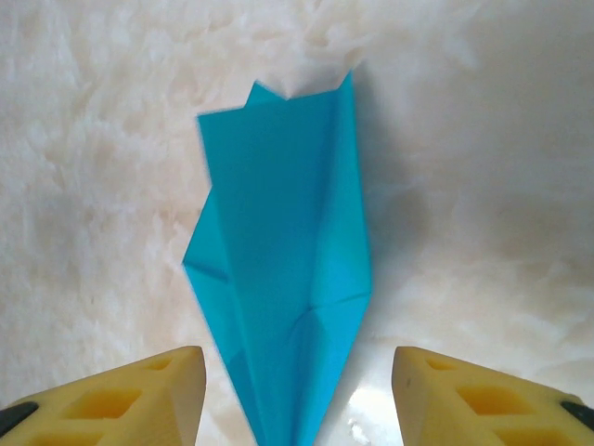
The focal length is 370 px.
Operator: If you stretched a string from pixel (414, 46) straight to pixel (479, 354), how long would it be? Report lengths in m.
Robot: 0.126
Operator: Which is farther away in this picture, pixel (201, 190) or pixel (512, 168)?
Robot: pixel (201, 190)
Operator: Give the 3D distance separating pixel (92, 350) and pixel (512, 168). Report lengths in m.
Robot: 0.313
